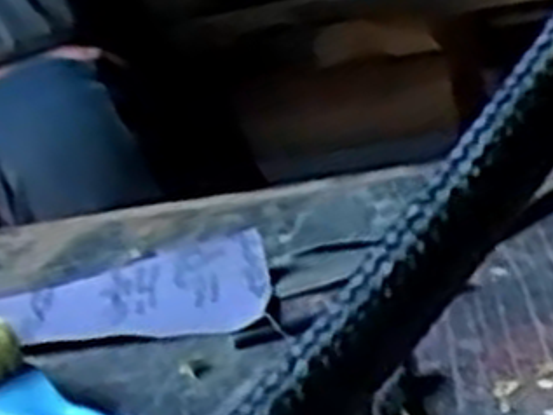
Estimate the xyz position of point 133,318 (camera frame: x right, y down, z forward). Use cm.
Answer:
(-5.8, 4.5, 54.4)

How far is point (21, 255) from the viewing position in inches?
25.62

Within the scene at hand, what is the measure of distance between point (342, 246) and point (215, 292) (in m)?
0.064

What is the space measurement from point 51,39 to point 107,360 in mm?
590

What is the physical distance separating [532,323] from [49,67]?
0.652 metres

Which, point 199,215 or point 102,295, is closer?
point 102,295

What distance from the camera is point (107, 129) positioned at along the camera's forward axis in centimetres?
100.2

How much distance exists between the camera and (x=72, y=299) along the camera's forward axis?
1.855ft

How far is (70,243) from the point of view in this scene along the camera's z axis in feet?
2.132

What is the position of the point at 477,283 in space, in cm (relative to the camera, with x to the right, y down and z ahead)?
(7.9, 3.0, 51.1)

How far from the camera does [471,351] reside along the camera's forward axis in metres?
0.451

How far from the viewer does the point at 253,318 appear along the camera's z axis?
20.05 inches

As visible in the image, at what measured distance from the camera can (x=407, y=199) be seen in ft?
2.065

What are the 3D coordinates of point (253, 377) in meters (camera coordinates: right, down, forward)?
(-0.008, 0.059, 0.460)

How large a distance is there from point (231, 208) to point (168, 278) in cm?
11.1

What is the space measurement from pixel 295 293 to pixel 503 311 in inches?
3.56

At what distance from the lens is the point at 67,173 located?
3.304 feet

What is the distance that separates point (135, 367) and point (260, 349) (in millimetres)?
48

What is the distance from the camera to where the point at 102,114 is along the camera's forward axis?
1.015 meters
